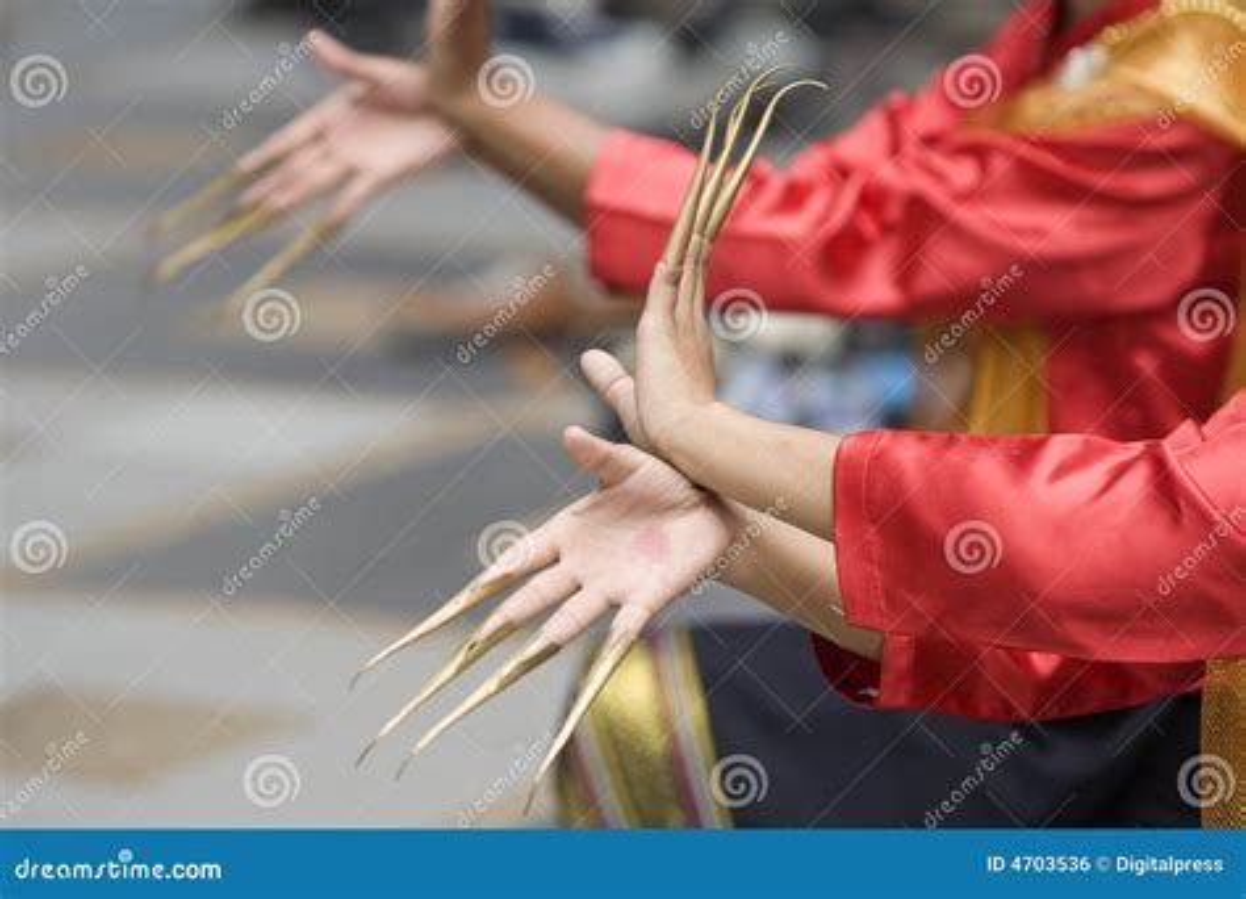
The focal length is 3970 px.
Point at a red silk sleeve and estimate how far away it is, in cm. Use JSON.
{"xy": [937, 219], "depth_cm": 259.8}
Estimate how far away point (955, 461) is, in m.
2.248
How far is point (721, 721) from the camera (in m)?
2.571
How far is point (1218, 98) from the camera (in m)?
2.440
